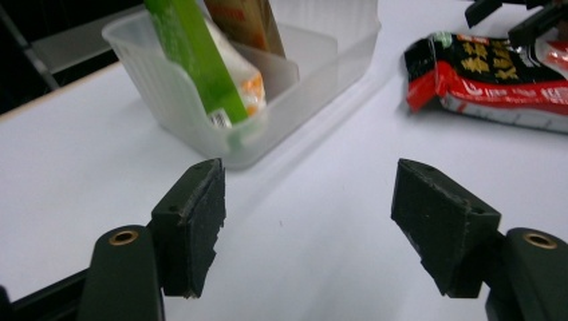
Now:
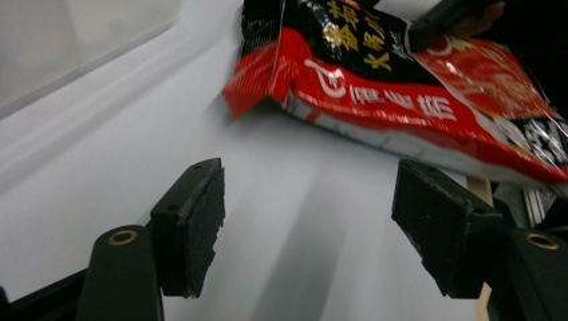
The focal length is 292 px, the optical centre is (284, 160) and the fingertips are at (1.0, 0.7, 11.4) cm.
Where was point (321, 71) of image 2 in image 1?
[465, 82]
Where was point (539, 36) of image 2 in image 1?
out of view
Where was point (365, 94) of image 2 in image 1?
[496, 92]
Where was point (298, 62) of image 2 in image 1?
[450, 77]
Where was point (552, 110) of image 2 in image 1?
out of view
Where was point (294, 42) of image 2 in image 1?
[445, 67]
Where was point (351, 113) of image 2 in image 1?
[488, 101]
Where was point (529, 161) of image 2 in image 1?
out of view
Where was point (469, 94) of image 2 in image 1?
out of view
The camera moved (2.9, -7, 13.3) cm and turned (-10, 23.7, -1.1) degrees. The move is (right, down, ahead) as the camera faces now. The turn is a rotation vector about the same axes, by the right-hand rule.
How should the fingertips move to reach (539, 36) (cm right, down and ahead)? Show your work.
Same point in image 1: out of view, so can't triangulate
Depth ≈ 23.8 cm
Right of the camera ≈ 21.0 cm
Down from the camera ≈ -10.2 cm
Offset = (right, down, depth) − fingertips = (21.0, -10.2, 23.8) − (1.0, 0.7, 11.4) = (20.0, -10.9, 12.4) cm
Would the fingertips close on that exact spot? no
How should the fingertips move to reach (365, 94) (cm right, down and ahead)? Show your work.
Same point in image 1: (496, 92)
Lens distortion: small
Corrected for the turn = (496, 92) rotated by (10, -23.7, 1.1) degrees = (355, 55)
Disparity in y = 55 − 94 = -39 px
Pixels from centre = 55 − 160 = -105 px
Depth = (focal length × move down − pixels from centre × move ahead) / disparity = (292 × (-7) − (-105) × 13.3) / (-39) = (-2044 − (-1396.5)) / (-39) = -647.5 / (-39) = 16.6 cm
Right of the camera = (x − centre x) × depth / focal length = (365 − 284) × 16.6 / 292 = 4.6 cm
Down from the camera = (y − centre y) × depth / focal length = (94 − 160) × 16.6 / 292 = -3.8 cm
Offset = (right, down, depth) − fingertips = (4.6, -3.8, 16.6) − (1.0, 0.7, 11.4) = (3.6, -4.5, 5.2) cm
Would the fingertips close on that exact spot? no
